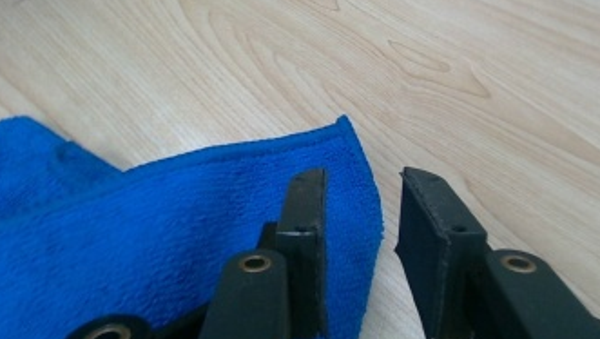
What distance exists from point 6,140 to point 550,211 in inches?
9.20

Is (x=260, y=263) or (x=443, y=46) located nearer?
(x=260, y=263)

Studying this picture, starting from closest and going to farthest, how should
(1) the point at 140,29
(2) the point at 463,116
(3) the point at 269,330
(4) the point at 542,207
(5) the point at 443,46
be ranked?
(3) the point at 269,330 → (4) the point at 542,207 → (2) the point at 463,116 → (5) the point at 443,46 → (1) the point at 140,29

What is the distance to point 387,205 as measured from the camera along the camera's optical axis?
16.2cm

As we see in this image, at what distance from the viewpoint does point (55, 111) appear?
20.2 cm

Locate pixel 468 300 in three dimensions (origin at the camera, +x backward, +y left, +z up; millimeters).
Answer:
(-72, -32, -25)

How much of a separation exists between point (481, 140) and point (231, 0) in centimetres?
16.4

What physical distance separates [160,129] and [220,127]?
2.8 cm

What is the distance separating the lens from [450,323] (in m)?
0.07

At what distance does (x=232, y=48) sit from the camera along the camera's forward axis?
0.22 metres

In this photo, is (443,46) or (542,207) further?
(443,46)

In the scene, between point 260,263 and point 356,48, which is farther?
point 356,48

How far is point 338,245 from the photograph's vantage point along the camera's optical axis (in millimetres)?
142

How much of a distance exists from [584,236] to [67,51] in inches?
10.54

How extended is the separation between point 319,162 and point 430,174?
76 mm

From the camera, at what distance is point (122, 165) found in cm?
18.1

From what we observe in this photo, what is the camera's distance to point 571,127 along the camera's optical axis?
0.578ft

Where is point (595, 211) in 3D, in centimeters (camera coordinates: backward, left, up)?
(-15.4, -12.4, -1.7)

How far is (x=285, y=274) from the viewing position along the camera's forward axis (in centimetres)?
6.8

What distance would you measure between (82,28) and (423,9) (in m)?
0.20

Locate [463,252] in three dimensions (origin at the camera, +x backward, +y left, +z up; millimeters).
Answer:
(-72, -31, -16)

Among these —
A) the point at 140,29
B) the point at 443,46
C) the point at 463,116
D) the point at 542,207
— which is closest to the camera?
the point at 542,207

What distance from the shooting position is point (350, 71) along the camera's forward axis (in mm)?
204
